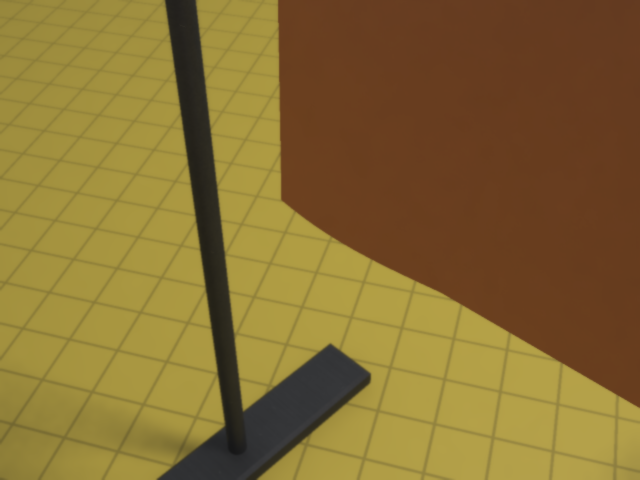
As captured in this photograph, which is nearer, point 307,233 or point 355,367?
point 355,367

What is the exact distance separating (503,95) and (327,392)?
0.29m

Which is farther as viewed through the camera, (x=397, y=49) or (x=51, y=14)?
(x=51, y=14)

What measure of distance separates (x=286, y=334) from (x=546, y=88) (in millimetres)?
332

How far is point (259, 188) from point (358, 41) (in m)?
0.39

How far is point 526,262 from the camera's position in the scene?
0.604 feet

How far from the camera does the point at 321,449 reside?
0.42 metres

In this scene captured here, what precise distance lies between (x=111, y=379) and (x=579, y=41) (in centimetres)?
35.9

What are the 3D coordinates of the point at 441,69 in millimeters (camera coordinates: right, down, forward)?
(25, -35, 172)

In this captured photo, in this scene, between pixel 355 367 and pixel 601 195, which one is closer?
pixel 601 195

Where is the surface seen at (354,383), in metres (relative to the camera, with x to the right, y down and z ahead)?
(0.018, 0.075, 0.434)

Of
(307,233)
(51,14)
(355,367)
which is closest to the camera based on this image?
(355,367)

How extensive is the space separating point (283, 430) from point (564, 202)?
27.2cm

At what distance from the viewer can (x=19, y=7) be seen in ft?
2.53

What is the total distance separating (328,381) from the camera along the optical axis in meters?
0.43

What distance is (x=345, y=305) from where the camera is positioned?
490 millimetres

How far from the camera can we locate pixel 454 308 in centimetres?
48.8

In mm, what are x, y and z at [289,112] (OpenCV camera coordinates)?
(-8, -33, 214)

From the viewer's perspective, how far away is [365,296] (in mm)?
495

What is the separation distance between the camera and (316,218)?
22.6cm

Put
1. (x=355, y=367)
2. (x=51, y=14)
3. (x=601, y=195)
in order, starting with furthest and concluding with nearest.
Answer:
(x=51, y=14)
(x=355, y=367)
(x=601, y=195)

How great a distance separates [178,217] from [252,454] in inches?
7.83

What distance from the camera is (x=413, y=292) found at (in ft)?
1.63
